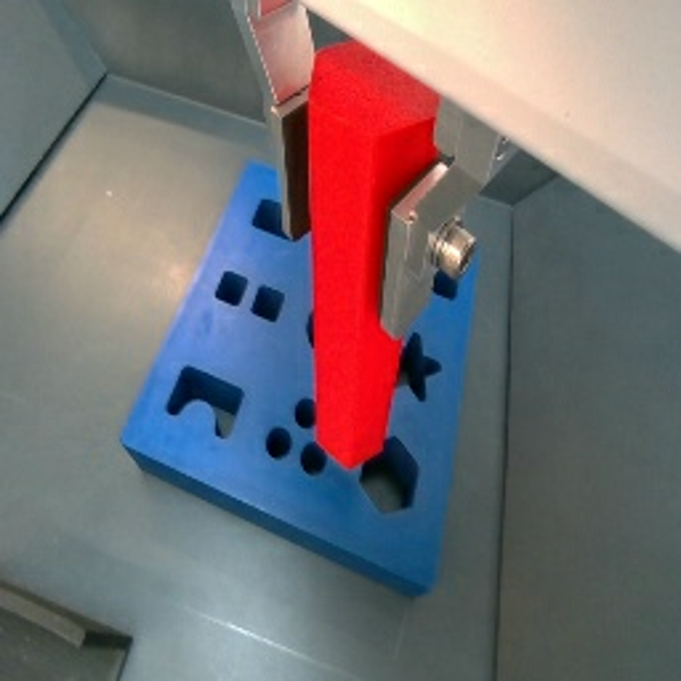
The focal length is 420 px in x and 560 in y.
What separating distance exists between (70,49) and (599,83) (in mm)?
582

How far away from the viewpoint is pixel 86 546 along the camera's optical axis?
0.31 metres

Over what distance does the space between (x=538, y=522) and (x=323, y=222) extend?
267 millimetres

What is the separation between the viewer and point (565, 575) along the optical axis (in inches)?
11.09

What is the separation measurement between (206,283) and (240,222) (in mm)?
57

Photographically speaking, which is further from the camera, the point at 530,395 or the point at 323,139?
the point at 530,395

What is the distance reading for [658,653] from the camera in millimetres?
234

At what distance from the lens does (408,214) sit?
0.12m

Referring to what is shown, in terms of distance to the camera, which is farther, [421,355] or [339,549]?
[421,355]

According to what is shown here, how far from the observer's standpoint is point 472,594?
312 mm

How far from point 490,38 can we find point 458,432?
1.047ft

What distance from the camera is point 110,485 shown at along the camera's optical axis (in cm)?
32.5

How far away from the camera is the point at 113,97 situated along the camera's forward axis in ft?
1.63

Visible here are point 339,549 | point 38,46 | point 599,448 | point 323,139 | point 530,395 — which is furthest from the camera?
point 38,46

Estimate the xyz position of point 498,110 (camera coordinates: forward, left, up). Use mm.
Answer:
(72, -29, 30)

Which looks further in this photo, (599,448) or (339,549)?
(599,448)

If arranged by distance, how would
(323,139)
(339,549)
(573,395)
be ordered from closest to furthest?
(323,139) → (339,549) → (573,395)

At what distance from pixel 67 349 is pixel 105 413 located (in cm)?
6.3

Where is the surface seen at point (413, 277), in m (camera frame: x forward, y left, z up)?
(0.128, -0.025, 0.014)

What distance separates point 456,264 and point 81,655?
1.026ft

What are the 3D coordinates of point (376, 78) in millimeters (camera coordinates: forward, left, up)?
(120, -13, 57)

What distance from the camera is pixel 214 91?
0.49 m

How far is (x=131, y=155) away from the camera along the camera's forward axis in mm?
461
